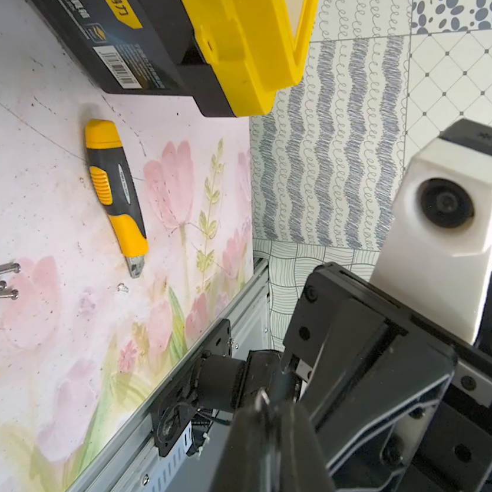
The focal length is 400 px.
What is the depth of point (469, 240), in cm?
14.6
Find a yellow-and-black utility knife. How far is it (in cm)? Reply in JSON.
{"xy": [108, 167], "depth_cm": 33.9}
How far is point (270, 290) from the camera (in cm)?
84.6
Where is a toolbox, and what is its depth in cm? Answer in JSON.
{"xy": [179, 7], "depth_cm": 24.0}
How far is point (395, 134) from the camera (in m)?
0.691
